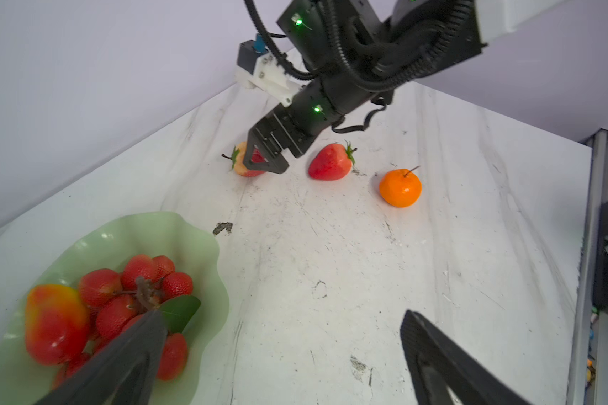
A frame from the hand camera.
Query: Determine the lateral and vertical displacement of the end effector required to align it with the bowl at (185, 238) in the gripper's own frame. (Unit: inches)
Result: To line the gripper up with the bowl at (185, 238) in its own frame, it should move 5.0 in left and 4.2 in down.
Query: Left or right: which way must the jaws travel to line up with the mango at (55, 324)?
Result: Left, judging by the image.
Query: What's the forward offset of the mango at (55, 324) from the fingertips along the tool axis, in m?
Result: 0.094 m in the pointing direction.
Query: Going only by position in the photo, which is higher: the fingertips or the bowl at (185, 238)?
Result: In the photo, the bowl at (185, 238) appears higher than the fingertips.
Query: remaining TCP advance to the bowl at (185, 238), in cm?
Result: 19.4 cm forward.
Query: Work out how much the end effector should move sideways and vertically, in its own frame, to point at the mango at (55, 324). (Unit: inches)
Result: Move the gripper 8.7 in left and 4.9 in down.
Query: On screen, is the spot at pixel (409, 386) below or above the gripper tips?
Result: The spot at pixel (409, 386) appears below the gripper tips in the picture.
